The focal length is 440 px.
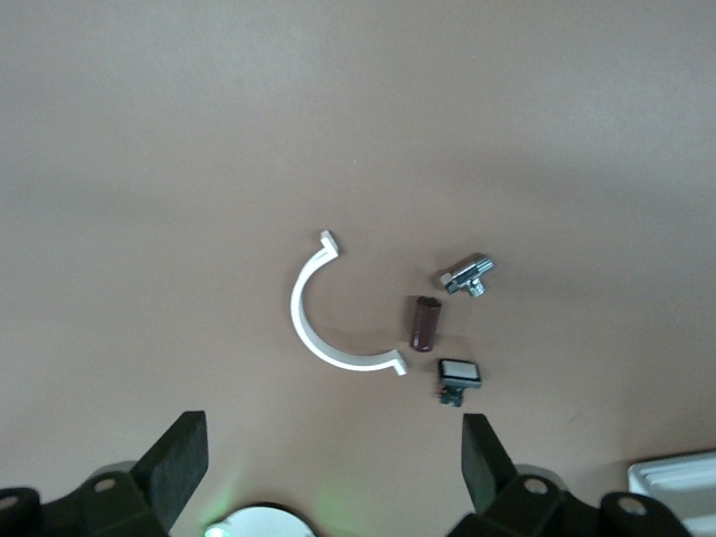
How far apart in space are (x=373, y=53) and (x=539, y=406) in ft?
1.560

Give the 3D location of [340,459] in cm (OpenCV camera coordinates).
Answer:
(-3.0, 26.6, 61.8)

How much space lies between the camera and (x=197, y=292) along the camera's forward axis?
53.1 centimetres

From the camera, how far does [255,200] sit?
48.6 centimetres

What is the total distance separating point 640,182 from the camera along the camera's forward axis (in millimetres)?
458

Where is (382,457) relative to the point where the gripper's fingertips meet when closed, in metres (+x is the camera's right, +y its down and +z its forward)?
(0.039, 0.198, 0.449)

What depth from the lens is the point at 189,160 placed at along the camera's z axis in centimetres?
47.2

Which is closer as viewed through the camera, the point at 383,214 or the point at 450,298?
the point at 383,214

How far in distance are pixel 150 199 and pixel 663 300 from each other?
60.8cm

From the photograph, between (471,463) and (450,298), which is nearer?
(471,463)

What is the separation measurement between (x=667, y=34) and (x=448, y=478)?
588 millimetres

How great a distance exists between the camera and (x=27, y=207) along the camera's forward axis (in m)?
0.500

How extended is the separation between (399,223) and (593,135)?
0.716 ft

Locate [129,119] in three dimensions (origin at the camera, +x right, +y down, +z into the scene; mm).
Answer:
(-248, -164, 459)

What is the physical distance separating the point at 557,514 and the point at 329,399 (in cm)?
50.5

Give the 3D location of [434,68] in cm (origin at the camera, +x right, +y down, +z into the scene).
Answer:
(7.2, -20.3, 42.8)

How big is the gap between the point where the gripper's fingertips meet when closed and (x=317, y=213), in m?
0.350

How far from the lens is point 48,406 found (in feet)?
1.994

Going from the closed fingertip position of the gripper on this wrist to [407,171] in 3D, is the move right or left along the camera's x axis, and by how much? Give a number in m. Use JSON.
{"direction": "right", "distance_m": 0.060}

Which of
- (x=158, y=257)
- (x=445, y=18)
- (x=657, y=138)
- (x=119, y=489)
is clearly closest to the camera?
(x=119, y=489)

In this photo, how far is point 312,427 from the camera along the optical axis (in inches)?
23.63

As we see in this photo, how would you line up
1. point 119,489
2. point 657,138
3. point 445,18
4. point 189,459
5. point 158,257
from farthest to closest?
point 158,257
point 657,138
point 445,18
point 189,459
point 119,489

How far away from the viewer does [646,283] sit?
0.500 meters

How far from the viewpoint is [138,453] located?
63.3 cm

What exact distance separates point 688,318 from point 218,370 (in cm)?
58.8

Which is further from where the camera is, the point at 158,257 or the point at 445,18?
the point at 158,257

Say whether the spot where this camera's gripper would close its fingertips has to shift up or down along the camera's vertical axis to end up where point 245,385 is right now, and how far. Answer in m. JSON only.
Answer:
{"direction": "down", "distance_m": 0.088}
